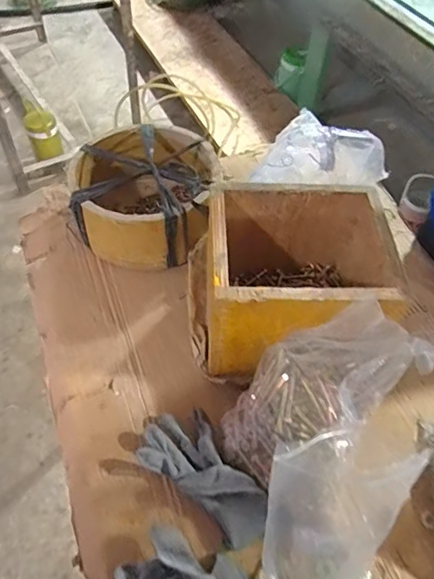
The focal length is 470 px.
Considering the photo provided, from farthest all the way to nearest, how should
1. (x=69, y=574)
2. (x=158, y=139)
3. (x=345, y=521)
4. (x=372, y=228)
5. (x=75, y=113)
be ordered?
(x=75, y=113) > (x=69, y=574) > (x=158, y=139) > (x=372, y=228) > (x=345, y=521)

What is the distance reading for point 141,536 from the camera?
1.658ft

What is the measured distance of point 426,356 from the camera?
0.522 metres

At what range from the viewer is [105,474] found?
21.47 inches

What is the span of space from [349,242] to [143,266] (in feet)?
0.983

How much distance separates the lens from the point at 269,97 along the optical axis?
7.841 feet

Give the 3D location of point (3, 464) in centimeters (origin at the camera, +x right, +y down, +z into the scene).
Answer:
(-60.5, 49.7, 135.9)

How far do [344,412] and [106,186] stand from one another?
0.441 m

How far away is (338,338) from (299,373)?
58mm

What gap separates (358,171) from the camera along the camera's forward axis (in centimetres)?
75.8

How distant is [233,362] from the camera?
588 mm

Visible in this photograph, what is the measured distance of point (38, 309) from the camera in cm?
69.6

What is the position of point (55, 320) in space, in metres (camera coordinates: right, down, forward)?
(-0.229, 0.045, 0.678)

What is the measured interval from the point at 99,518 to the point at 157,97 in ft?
7.177

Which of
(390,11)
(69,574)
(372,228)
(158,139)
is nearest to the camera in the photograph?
(372,228)

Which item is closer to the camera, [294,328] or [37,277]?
[294,328]

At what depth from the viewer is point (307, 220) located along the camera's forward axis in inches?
24.75

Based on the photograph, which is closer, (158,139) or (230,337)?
(230,337)

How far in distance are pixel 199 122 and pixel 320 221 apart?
1828 mm

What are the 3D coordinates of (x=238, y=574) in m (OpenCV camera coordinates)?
(0.021, 0.285, 0.480)

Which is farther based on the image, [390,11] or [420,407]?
[390,11]

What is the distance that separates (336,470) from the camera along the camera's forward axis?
0.493 meters

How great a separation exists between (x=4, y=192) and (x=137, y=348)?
5.304 ft
